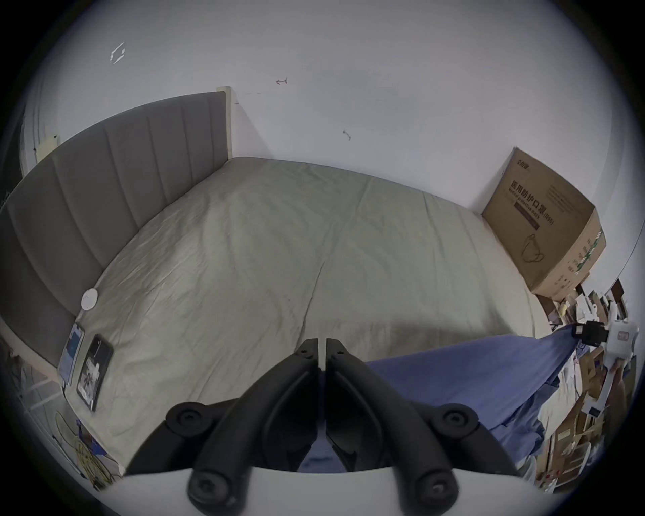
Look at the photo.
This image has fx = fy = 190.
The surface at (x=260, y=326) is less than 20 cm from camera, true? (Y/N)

N

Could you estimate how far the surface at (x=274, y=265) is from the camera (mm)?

Its depth is about 391 mm.

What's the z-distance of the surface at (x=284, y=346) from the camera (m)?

0.277 m, roughly.

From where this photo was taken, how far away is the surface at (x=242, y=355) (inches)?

10.0 in, roughly.

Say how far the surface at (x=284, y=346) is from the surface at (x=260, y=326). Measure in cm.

The distance is about 5.3 cm.

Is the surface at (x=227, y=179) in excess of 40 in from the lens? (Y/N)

N

